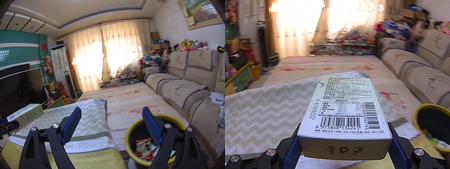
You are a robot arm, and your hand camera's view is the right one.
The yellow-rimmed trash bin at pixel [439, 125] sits 44.9 cm from the camera.
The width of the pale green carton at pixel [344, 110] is 6.9 cm.
